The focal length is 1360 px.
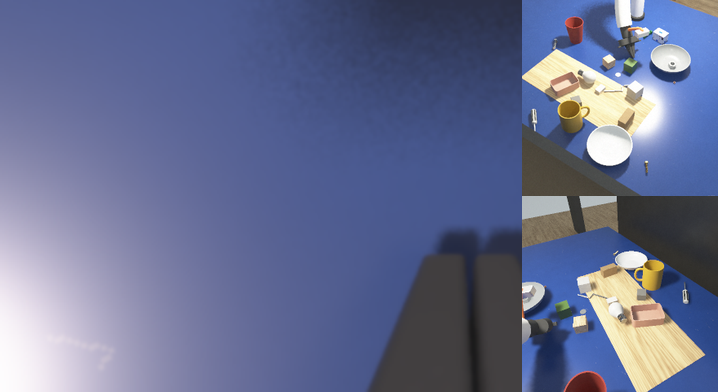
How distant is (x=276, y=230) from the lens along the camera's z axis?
0.459 feet

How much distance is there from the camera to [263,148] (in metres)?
0.140

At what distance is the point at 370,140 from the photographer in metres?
0.140

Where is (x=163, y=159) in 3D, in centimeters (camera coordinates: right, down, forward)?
(-1.0, -0.4, 14.0)

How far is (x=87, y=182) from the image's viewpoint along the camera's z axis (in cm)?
13.9

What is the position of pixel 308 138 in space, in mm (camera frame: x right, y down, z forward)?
(5, -6, 140)

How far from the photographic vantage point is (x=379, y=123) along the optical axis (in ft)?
0.460

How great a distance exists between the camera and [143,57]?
139 millimetres

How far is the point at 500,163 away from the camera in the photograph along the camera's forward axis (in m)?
0.140

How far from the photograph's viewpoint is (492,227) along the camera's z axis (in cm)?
14.0

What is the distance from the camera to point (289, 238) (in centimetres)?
14.0
